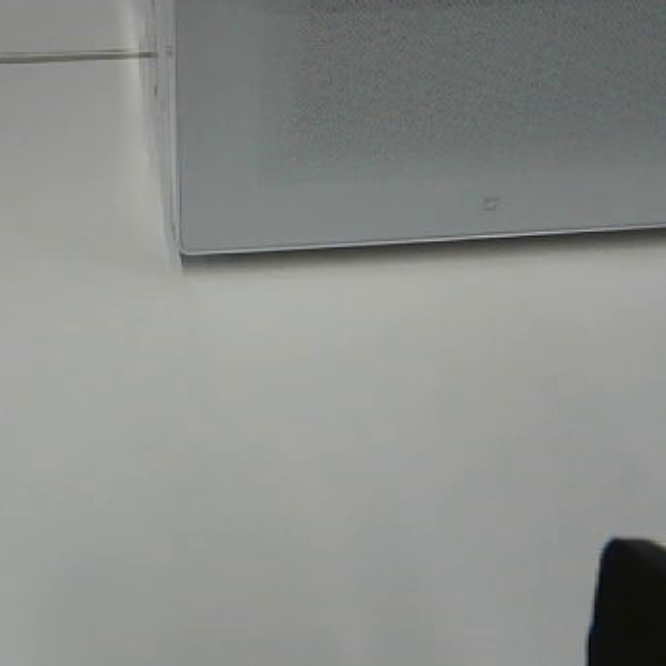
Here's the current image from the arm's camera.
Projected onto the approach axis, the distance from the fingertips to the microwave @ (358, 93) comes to 34.3 centimetres.
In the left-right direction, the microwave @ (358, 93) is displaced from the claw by 7.0 centimetres right.
